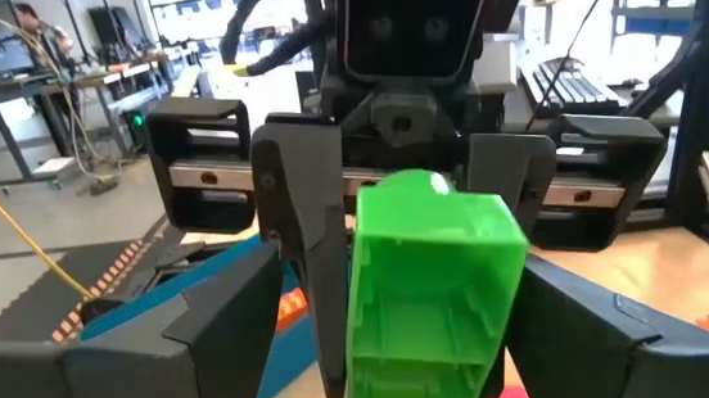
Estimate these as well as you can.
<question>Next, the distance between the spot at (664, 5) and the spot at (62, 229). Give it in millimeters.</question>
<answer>5150 mm</answer>
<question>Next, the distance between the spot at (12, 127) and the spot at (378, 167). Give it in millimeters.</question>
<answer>5302 mm</answer>
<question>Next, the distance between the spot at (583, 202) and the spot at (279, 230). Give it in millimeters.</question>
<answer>117 mm</answer>
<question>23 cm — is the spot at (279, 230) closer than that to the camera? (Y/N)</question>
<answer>Y</answer>
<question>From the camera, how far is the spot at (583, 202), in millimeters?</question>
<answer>161 mm</answer>
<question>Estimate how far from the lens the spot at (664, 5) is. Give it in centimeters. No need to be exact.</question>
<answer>359 cm</answer>
